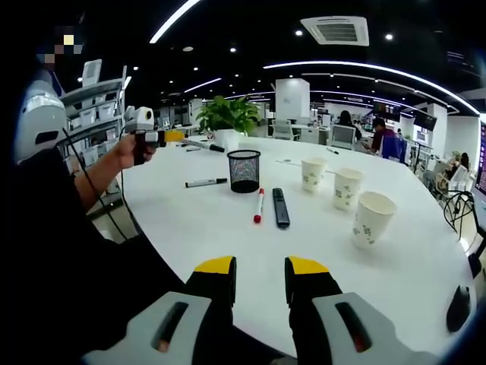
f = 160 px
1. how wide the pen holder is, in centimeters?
It measures about 7.3 centimeters.
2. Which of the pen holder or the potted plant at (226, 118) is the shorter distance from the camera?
Should be the pen holder.
